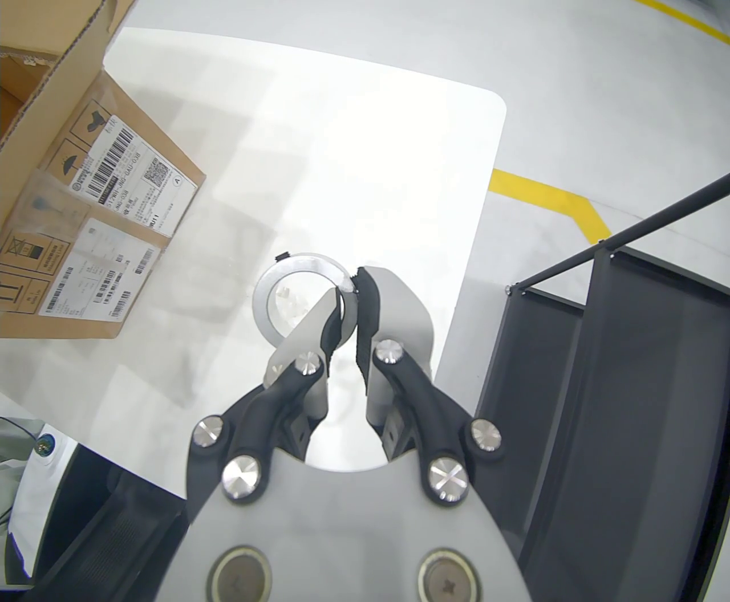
### How far back from the lens is point (642,405)?
0.460 m

### Give an estimate of the distance between point (244,227) and the white table at (342,142).
0.164 m

### What's the distance from my viewpoint to the white table at (342,142)?
0.344 m

